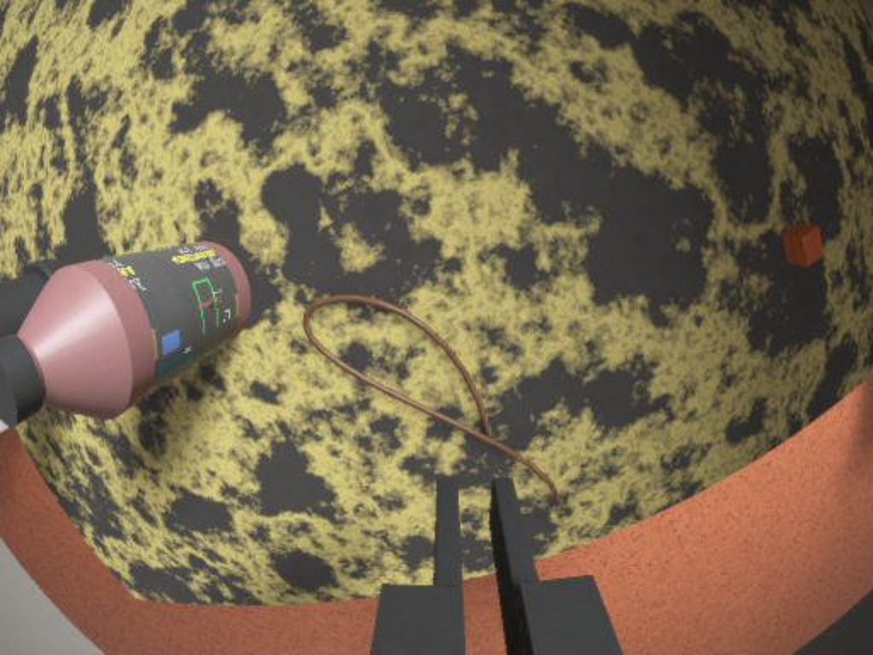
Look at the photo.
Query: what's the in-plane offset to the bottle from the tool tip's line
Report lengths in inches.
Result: left: 5.0 in, up: 2.4 in
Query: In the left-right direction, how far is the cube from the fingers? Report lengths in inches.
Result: right: 8.9 in
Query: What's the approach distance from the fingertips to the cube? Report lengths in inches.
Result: about 3.1 in
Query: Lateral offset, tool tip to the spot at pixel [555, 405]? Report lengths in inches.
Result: right: 2.3 in
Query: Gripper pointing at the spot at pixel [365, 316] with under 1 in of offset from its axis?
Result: no
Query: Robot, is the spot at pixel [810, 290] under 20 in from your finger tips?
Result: yes
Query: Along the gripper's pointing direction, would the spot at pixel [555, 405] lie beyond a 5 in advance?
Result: no
